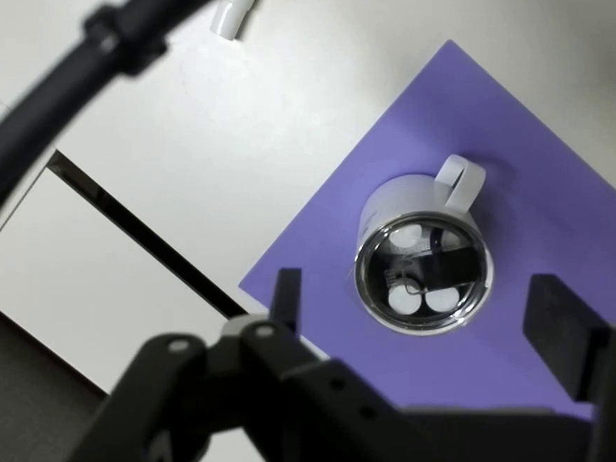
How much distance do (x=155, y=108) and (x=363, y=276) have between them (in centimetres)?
21.3

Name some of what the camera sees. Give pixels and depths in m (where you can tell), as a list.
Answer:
- black cable (10, 151)
- dark slider bar (455, 267): 0.313 m

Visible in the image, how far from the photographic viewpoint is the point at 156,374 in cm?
10.3

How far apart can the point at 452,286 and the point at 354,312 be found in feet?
0.45

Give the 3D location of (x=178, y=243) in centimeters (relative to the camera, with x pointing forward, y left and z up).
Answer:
(44.4, 11.1, -1.1)

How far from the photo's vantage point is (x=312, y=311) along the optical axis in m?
0.45

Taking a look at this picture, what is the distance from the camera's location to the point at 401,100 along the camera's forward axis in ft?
1.23

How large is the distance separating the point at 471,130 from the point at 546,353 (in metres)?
0.26

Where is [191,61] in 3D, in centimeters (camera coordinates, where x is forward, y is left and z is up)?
(38.7, 8.7, 12.6)

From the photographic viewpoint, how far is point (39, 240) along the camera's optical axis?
1.519 feet

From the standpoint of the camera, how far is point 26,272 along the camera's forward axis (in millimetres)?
476

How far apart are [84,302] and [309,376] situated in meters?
0.44

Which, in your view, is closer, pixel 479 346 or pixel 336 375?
pixel 336 375

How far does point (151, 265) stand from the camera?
45.7cm

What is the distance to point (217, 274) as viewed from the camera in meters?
0.45

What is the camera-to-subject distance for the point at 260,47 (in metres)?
0.38

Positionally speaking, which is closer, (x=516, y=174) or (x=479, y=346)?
(x=516, y=174)

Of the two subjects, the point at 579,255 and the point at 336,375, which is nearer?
the point at 336,375
